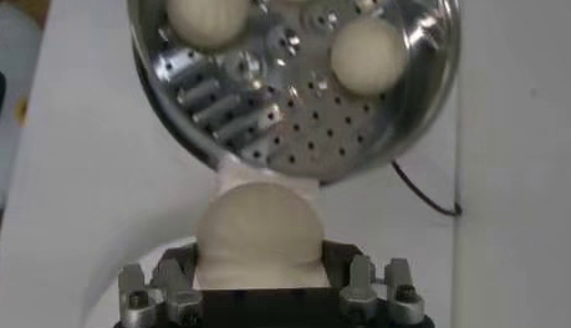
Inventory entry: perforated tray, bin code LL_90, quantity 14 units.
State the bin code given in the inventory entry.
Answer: The bin code is LL_90.
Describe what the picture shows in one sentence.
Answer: A gripper holds a pale, rounded bun-like item in front of a perforated round metal tray that has more pale round items on it, all over a white surface.
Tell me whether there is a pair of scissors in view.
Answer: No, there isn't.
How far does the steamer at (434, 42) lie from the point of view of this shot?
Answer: 15.9 inches
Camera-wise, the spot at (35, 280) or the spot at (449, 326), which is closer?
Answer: The spot at (35, 280)
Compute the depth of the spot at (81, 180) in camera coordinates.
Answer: 19.1 inches
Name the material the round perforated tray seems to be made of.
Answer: Shiny metal
